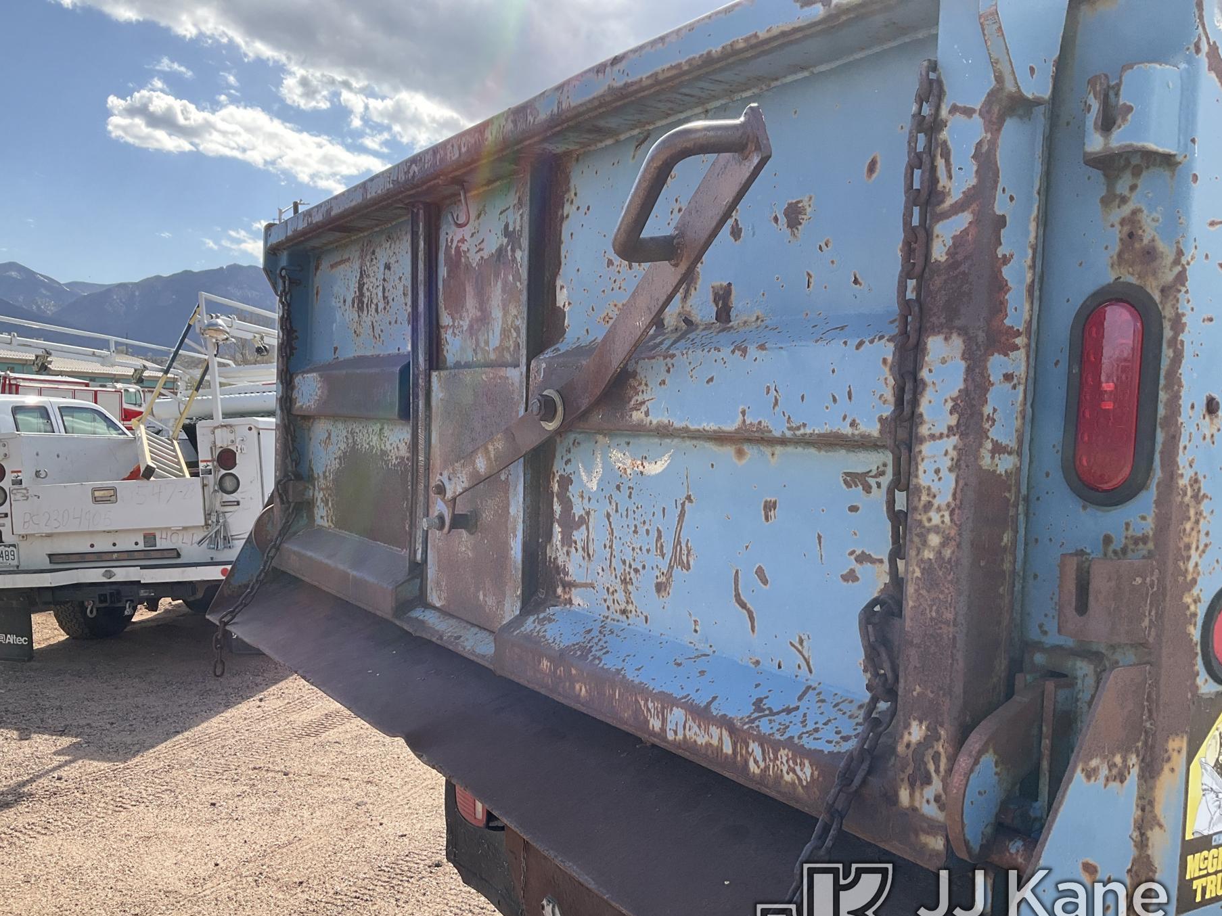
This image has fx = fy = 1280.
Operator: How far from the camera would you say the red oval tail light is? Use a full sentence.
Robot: The estimated depth of the red oval tail light from the camera is 103.2 centimeters.
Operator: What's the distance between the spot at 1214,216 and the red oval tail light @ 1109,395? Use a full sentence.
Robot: The distance separating the spot at 1214,216 and the red oval tail light @ 1109,395 is roughly 16.1 centimeters.
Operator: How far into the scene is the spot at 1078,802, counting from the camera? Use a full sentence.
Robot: Relative to the camera, the spot at 1078,802 sits at a depth of 99.7 centimeters.
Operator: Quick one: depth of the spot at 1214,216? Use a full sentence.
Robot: The distance from the camera to the spot at 1214,216 is 101.5 centimeters.
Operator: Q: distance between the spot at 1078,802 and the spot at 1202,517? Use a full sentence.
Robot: The spot at 1202,517 lies at a distance from the spot at 1078,802 of about 25.0 centimeters.
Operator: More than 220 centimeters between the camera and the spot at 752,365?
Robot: No
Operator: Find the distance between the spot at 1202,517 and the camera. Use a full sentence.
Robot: From the lens, the spot at 1202,517 is about 102.9 centimeters away.
